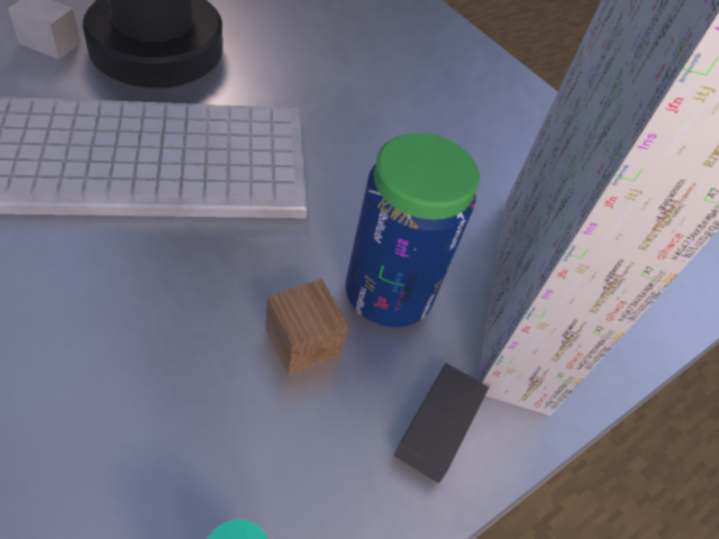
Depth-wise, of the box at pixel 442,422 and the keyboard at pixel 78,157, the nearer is the box.
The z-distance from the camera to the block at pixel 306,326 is 43.5 centimetres.
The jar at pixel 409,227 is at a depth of 39.9 centimetres.
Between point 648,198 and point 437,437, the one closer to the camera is point 648,198.
